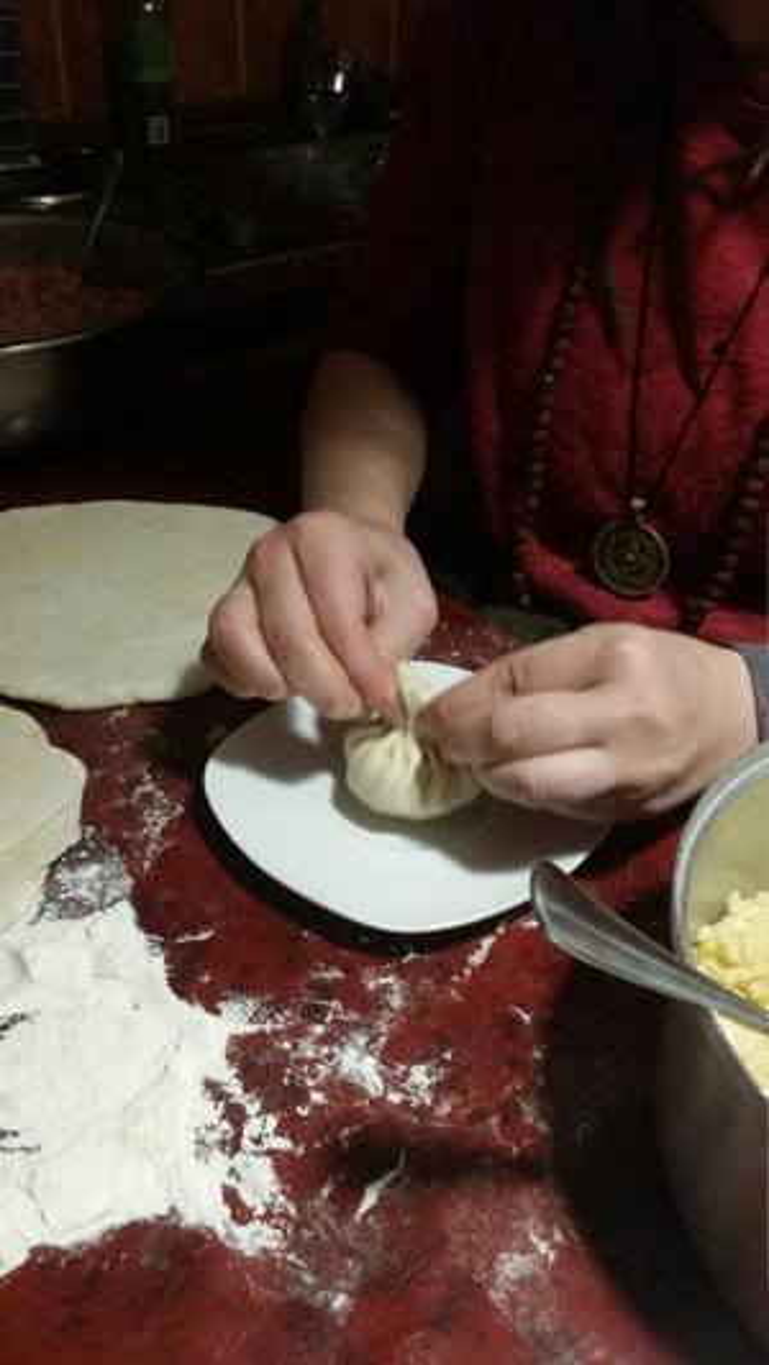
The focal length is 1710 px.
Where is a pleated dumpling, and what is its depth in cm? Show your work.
Pixel: (403, 761)
Endpoints: (398, 664), (431, 818)
Size in pixels = sqrt((431 - 398)^2 + (818 - 664)^2) = 157 px
Physical size ≈ 7.5 cm
Distance = focal length * physical size / size in pixels = 1710 * 7.5 / 157 = 81.7 cm
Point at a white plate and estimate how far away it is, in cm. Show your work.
Pixel: (365, 843)
Endpoints: (206, 772), (570, 869)
Size in pixels = sqrt((570 - 206)^2 + (869 - 772)^2) = 377 px
Physical size ≈ 17.8 cm
Distance = focal length * physical size / size in pixels = 1710 * 17.8 / 377 = 80.7 cm
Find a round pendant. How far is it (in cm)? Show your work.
Pixel: (629, 557)
Endpoints: (608, 523), (649, 592)
Size in pixels = sqrt((649 - 608)^2 + (592 - 523)^2) = 80 px
Physical size ≈ 4.6 cm
Distance = focal length * physical size / size in pixels = 1710 * 4.6 / 80 = 98.3 cm
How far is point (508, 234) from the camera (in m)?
0.97
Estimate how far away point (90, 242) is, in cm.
132.1
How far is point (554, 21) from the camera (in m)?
0.94
